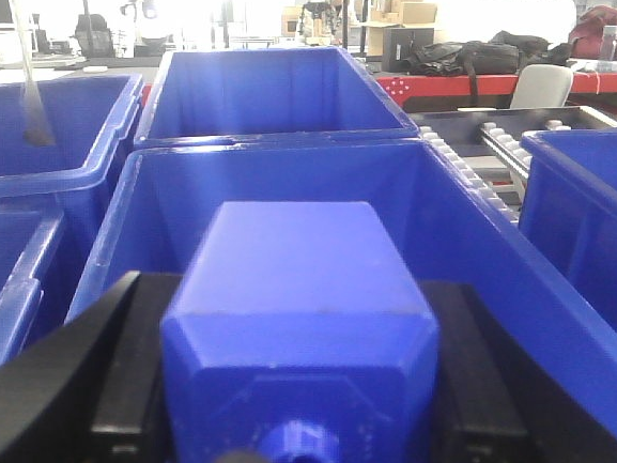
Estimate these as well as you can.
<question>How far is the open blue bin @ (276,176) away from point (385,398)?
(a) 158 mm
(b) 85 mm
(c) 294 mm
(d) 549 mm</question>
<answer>(d) 549 mm</answer>
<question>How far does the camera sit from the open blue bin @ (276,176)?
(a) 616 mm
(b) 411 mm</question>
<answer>(a) 616 mm</answer>
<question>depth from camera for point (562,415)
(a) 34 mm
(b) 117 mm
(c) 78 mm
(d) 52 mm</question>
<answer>(c) 78 mm</answer>
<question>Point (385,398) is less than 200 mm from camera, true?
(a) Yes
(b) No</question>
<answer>(a) Yes</answer>
